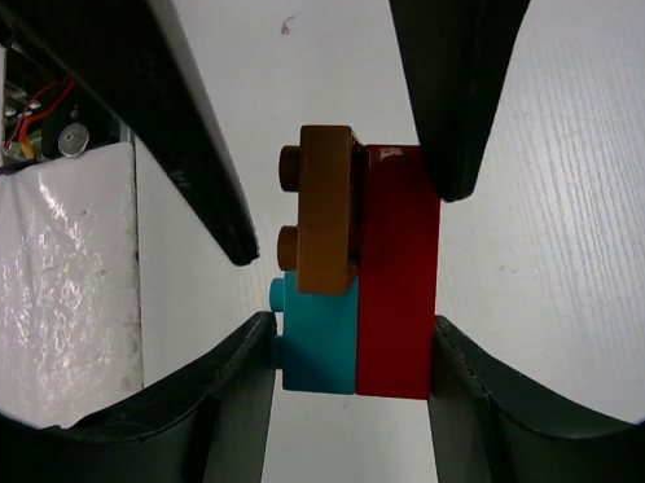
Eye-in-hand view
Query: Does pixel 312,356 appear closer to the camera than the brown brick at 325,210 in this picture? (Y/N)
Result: N
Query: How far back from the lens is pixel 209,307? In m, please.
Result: 0.371 m
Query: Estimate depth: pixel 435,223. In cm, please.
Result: 12.5 cm
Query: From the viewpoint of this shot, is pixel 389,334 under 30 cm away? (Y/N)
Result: Y
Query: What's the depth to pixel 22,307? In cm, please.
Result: 41.9 cm
